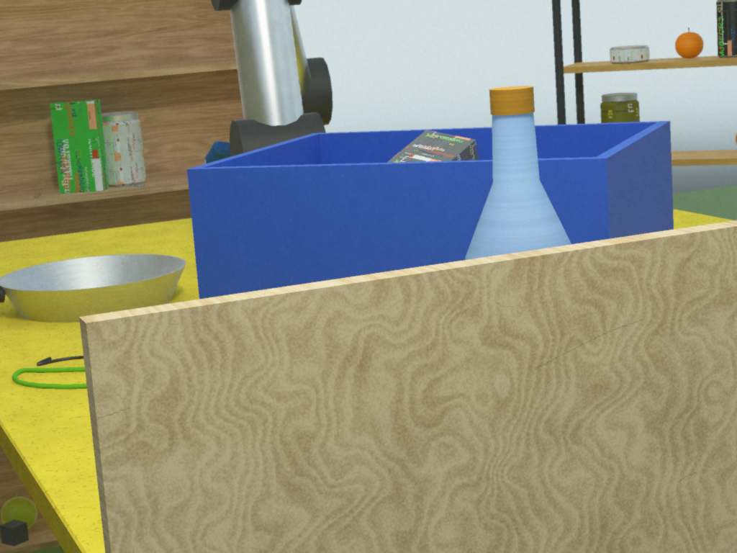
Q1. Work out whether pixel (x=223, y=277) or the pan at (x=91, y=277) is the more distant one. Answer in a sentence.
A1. Of pixel (x=223, y=277) and the pan at (x=91, y=277), the one farther from the camera is the pan at (x=91, y=277).

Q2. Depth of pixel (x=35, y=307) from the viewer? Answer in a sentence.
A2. The depth of pixel (x=35, y=307) is 1.82 meters.

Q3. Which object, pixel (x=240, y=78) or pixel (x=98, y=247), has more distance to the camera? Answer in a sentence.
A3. Between pixel (x=240, y=78) and pixel (x=98, y=247), the more distant from the lens is pixel (x=98, y=247).

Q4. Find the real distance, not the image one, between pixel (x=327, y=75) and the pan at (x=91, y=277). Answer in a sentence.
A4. The distance from pixel (x=327, y=75) to the pan at (x=91, y=277) is 0.42 meters.

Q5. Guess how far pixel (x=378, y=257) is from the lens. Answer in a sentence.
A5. The photo places pixel (x=378, y=257) at a depth of 1.35 meters.

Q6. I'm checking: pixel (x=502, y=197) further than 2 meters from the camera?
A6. no

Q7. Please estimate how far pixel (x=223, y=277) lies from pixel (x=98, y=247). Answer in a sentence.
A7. Going straight from pixel (x=223, y=277) to pixel (x=98, y=247) covers 1.02 meters.

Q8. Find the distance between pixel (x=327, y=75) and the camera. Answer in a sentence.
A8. Along the camera's viewing axis, pixel (x=327, y=75) is 2.03 meters out.

